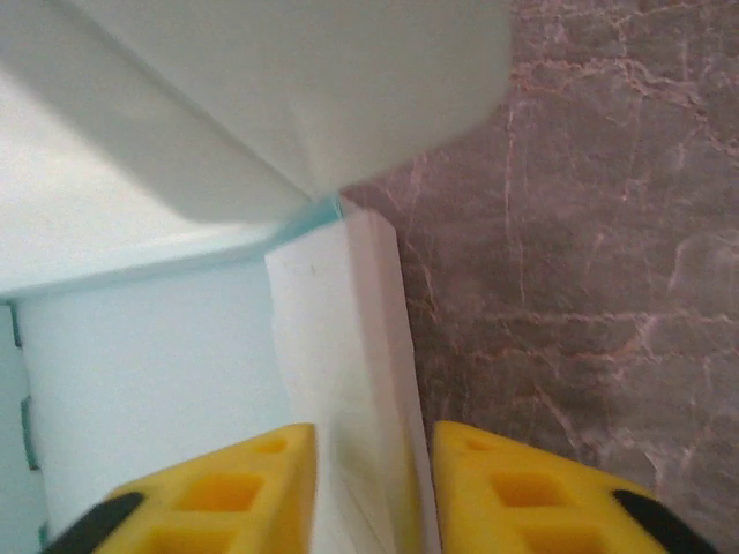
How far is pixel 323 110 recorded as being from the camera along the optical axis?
0.129 m

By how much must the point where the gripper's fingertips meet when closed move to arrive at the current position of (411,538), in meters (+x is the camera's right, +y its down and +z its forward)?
(0.008, 0.023, 0.005)

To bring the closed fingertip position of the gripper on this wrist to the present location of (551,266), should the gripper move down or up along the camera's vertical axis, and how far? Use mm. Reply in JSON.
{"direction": "up", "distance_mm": 37}

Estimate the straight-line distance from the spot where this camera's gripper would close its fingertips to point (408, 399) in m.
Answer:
0.022

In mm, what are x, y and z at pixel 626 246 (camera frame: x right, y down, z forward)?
(61, -7, 109)

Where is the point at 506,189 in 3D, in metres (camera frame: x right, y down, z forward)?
(0.034, -0.022, 0.117)

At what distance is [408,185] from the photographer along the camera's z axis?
0.124 m

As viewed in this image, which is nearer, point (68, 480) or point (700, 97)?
point (700, 97)

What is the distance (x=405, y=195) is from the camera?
0.125 m

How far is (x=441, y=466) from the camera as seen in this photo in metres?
0.084

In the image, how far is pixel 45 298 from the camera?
0.168m

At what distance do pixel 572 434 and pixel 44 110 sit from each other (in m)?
0.202

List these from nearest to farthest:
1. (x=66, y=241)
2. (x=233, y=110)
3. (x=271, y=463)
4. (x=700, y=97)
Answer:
1. (x=271, y=463)
2. (x=700, y=97)
3. (x=233, y=110)
4. (x=66, y=241)

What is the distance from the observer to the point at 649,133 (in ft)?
0.352

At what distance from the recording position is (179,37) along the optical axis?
14.3 centimetres

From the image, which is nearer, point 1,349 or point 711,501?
point 711,501

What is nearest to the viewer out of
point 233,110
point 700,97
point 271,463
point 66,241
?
point 271,463

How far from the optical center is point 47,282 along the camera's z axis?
16.4 cm

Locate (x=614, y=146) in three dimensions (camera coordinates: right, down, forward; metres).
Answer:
(0.059, -0.031, 0.109)

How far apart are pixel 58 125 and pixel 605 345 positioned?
0.190 metres

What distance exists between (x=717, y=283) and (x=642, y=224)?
0.83 inches

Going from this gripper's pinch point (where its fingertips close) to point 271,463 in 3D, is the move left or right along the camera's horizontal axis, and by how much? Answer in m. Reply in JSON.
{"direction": "left", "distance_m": 0.017}

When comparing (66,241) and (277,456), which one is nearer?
(277,456)

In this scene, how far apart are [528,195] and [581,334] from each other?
3.7 centimetres

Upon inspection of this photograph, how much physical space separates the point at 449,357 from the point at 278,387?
5.5cm

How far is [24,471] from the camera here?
168mm

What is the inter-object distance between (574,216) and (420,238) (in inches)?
1.55
